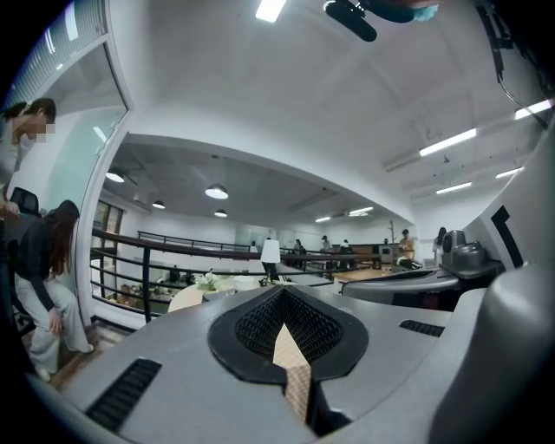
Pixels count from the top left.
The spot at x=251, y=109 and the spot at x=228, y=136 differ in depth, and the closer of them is the spot at x=228, y=136.
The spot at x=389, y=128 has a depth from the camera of 2.06m.
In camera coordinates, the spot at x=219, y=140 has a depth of 1.32m.
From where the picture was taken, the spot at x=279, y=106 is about 1.84m away.
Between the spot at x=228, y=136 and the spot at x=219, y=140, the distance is 0.12m.
